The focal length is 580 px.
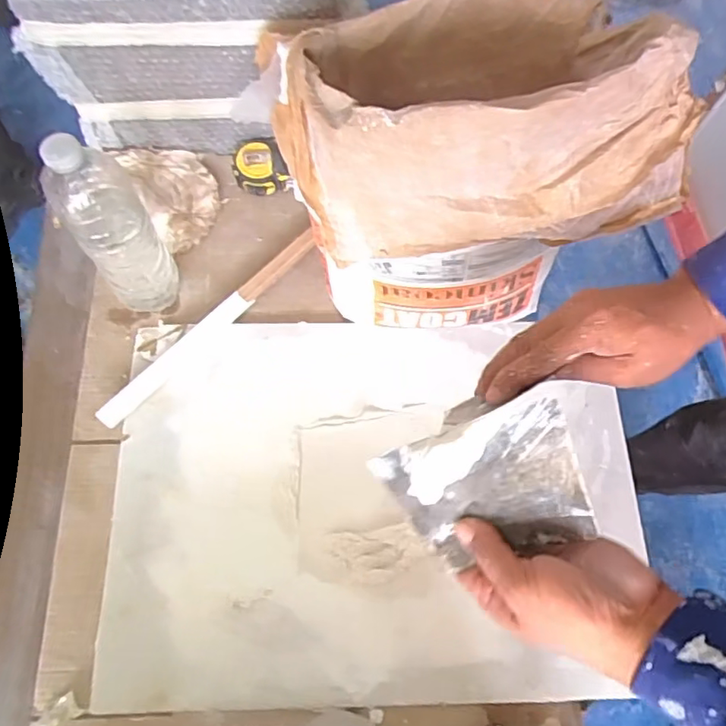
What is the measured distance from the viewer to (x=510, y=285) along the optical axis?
62.4cm

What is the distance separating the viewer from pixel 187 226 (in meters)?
0.741

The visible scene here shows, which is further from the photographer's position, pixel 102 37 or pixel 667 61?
pixel 102 37

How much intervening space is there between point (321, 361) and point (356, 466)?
0.135 meters

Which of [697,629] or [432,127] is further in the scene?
[432,127]

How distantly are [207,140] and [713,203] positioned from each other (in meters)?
1.034

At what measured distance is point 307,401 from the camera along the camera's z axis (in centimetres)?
66.7

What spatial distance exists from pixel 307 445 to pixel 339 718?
0.868ft

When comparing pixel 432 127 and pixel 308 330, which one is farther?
pixel 308 330

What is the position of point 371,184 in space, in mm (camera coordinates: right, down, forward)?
(7, -145, 469)

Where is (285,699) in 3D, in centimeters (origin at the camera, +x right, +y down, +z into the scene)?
(-7.5, 32.3, 55.6)

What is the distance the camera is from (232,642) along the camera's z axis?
57.1 centimetres

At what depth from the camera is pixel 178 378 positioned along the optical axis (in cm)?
66.0

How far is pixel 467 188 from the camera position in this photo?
1.475 feet

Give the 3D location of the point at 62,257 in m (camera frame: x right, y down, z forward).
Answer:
(-0.381, -0.134, 0.733)

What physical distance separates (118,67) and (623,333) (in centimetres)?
58.9

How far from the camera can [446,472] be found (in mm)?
379

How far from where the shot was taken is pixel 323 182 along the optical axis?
1.647 feet

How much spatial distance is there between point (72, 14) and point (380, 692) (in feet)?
2.380

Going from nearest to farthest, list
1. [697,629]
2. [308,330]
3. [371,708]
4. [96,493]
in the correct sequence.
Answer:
1. [697,629]
2. [371,708]
3. [96,493]
4. [308,330]

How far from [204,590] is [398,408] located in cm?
28.1

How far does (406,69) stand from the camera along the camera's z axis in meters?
0.574

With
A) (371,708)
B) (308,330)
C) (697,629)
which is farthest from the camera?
(308,330)
